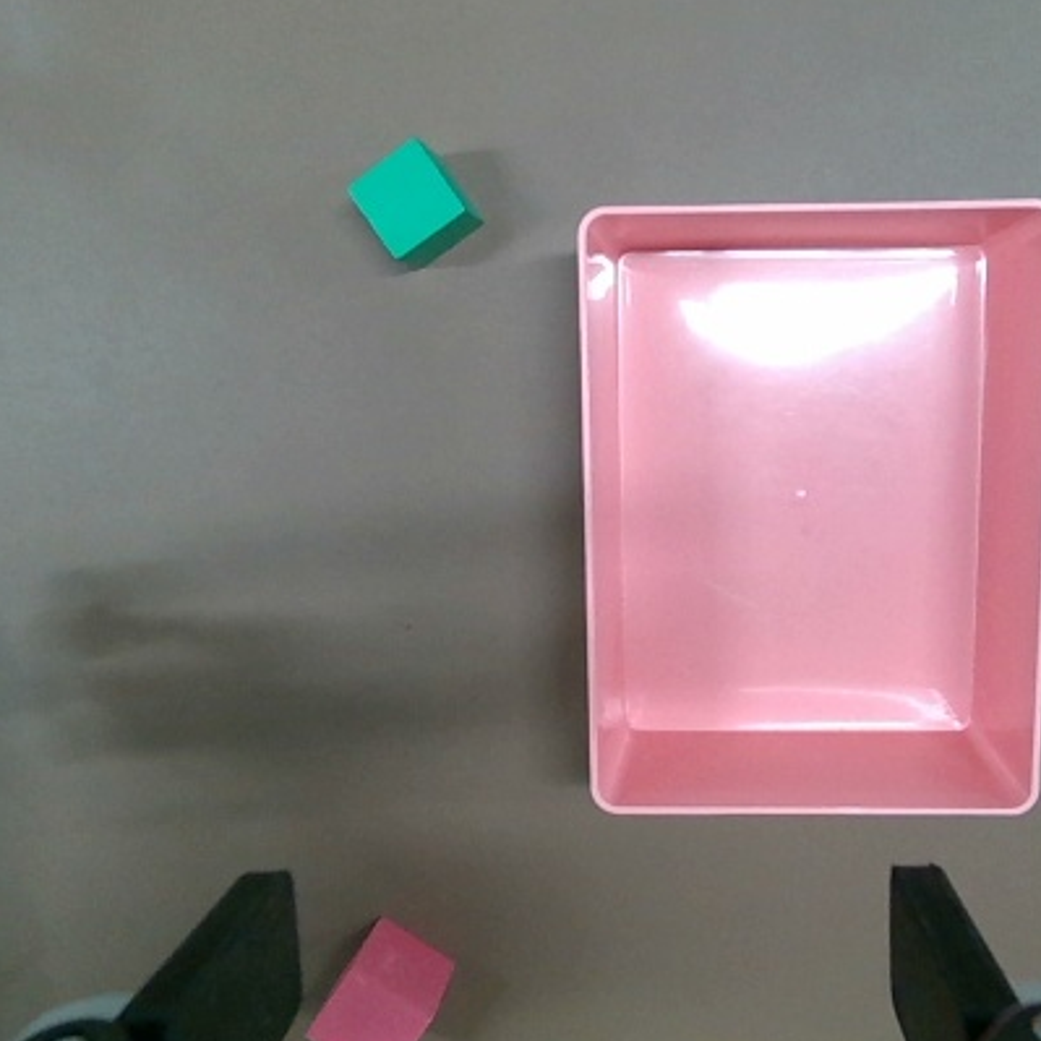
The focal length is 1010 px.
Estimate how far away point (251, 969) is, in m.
0.132
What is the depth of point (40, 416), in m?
0.642
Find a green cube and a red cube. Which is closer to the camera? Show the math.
Green cube: at (413, 199), depth ≈ 56.2 cm
Red cube: at (382, 1000), depth ≈ 62.8 cm
Comparison: 56.2 < 62.8
Closer: green cube
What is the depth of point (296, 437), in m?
0.636
